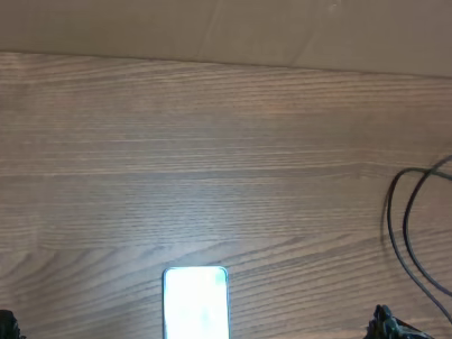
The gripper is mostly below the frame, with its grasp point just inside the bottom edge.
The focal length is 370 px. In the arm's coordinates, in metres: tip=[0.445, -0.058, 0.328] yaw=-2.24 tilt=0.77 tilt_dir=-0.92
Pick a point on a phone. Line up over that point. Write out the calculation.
Phone: pixel (196, 320)
Going straight down, the gripper lands at: (125, 315)
Error right in the picture ~ 0.079 m
Error up in the picture ~ -0.005 m
Picture right, in the arm's axes = (cos(yaw), sin(yaw)) = (cos(-2.24), sin(-2.24)) = (-0.620, -0.784)
Picture up, in the arm's axes = (-sin(yaw), cos(yaw)) = (0.784, -0.620)
Move = error right * picture right + error up * picture up = 0.079 * (-0.620, -0.784) + (-0.005) * (0.784, -0.620) = (-0.053, -0.059) m
New position = tip + move = (0.445, -0.058) + (-0.053, -0.059) = (0.392, -0.117) m
Length of the move = sqrt((-0.053)**2 + (-0.059)**2) = 0.079 m
Lined up already (within 0.02 m)? 0.079 >= 0.02, so no
